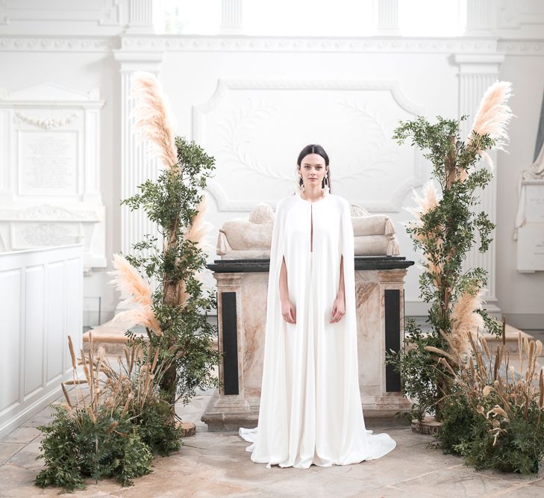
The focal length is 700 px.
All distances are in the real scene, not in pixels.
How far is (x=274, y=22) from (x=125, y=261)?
6159mm

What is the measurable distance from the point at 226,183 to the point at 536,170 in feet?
14.0

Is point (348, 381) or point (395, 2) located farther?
point (395, 2)

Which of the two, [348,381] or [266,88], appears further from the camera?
[266,88]

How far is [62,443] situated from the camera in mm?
4059

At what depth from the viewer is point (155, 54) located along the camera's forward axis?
31.3 feet

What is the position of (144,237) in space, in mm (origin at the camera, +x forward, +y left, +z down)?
(9711, 1772, -155)

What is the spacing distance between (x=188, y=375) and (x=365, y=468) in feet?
4.68

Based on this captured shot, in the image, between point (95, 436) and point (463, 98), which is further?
point (463, 98)

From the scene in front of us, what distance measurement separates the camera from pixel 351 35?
966 centimetres

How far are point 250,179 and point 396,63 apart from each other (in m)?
2.57

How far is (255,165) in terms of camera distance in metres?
9.69

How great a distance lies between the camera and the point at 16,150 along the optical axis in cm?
973

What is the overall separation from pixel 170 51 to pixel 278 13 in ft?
5.42

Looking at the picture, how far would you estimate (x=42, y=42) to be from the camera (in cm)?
966

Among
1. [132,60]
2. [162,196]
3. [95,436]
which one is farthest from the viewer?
[132,60]

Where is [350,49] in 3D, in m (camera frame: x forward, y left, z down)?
(9.56, -1.07, -2.72)

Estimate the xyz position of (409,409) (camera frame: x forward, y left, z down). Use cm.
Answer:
(520, -102, 119)

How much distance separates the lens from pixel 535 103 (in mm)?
9672

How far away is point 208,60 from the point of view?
962 centimetres

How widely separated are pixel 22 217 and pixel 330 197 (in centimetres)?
643

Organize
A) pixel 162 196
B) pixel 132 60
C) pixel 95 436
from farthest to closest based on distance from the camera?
pixel 132 60
pixel 162 196
pixel 95 436

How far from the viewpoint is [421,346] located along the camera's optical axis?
498cm
